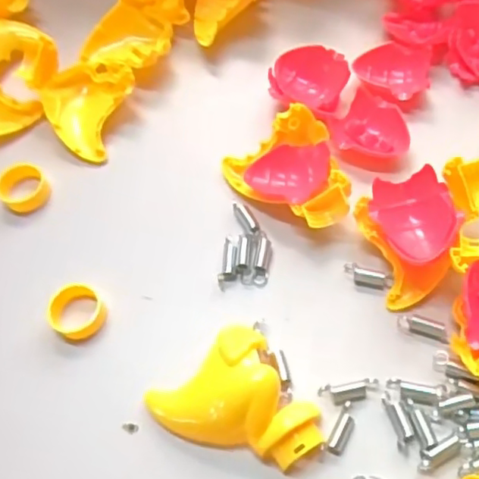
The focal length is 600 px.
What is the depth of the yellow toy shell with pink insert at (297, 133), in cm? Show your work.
Edge pixels: (272, 120), (348, 213)
Physical size ≈ 6.2 cm
Apparent size = √((348 − 272)² + (213 − 120)²) = 120 px
Depth = focal length × physical size / apparent size = 600 × 6.2 / 120 = 31.0 cm
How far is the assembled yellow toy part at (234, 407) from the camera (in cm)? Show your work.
Edge pixels: (219, 331), (317, 448)
Physical size ≈ 6.6 cm
Apparent size = √((317 − 219)² + (448 − 331)²) = 153 px
Depth = focal length × physical size / apparent size = 600 × 6.6 / 153 = 25.9 cm
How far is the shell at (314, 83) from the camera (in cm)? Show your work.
Edge pixels: (268, 78), (350, 78)
Physical size ≈ 4.7 cm
Apparent size = 350 − 268 = 82 px
Depth = focal length × physical size / apparent size = 600 × 4.7 / 82 = 34.4 cm
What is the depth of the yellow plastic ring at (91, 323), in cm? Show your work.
Edge pixels: (46, 312), (107, 312)
Physical size ≈ 3.0 cm
Apparent size = 107 − 46 = 61 px
Depth = focal length × physical size / apparent size = 600 × 3.0 / 61 = 29.5 cm
